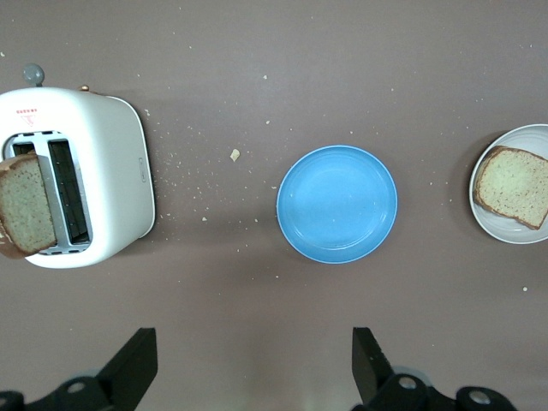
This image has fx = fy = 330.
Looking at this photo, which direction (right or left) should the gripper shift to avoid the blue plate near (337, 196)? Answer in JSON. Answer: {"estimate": "left"}
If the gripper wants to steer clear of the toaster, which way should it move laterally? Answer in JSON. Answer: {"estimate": "right"}
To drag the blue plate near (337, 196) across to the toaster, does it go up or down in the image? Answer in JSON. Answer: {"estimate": "up"}
